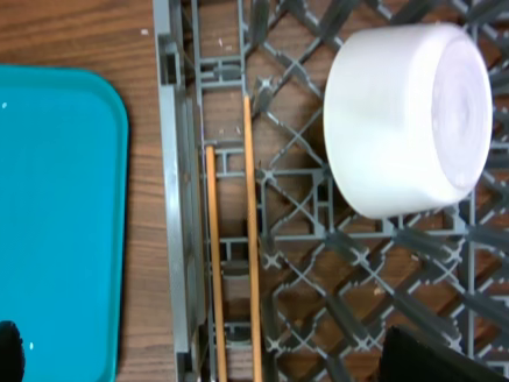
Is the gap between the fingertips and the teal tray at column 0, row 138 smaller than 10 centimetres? No.
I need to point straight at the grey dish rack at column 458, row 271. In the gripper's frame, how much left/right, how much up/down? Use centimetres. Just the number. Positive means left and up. -20.2, -9.7
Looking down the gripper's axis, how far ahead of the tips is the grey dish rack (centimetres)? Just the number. 17.8
